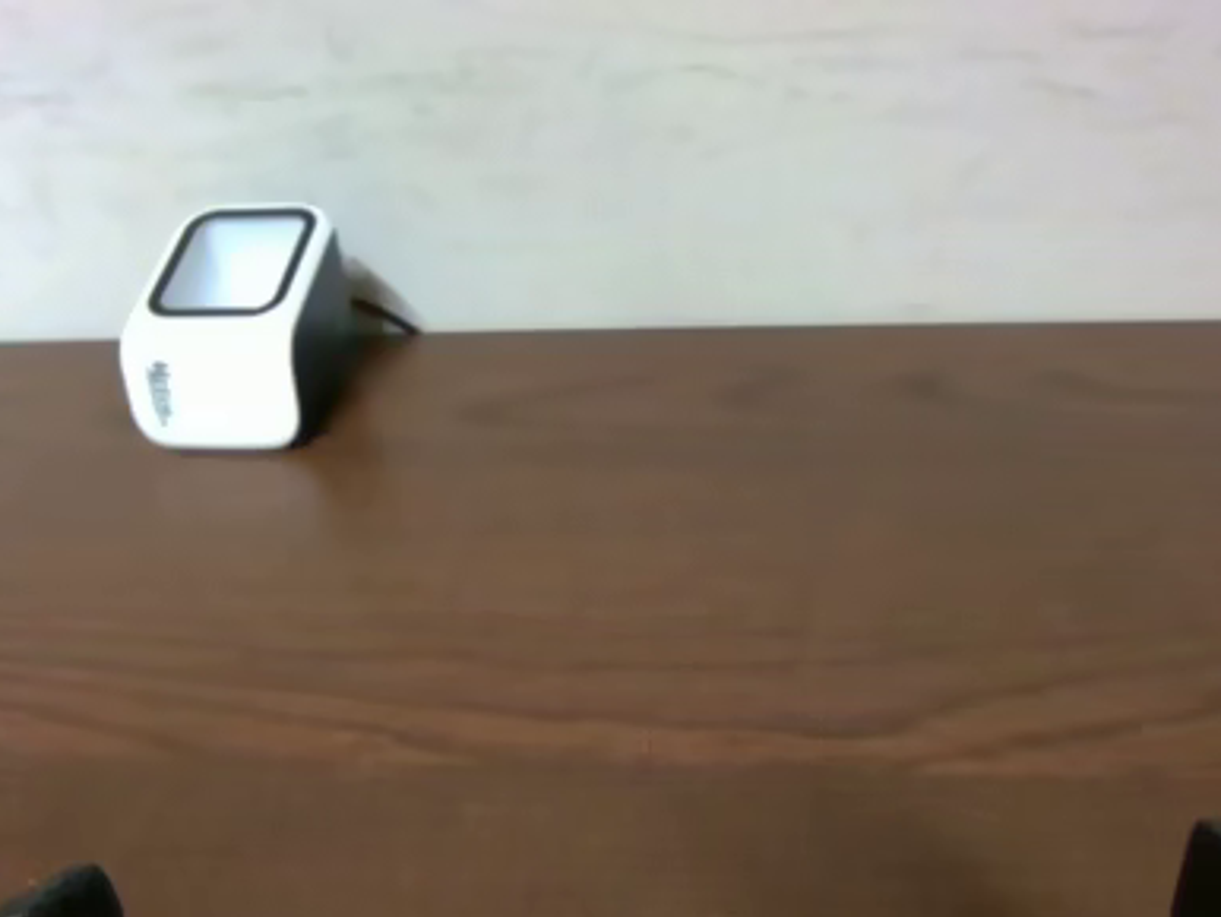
How wide does the scanner measure?
Answer:
approximately 11.5cm
the depth at the scanner?
Answer:
approximately 47.8cm
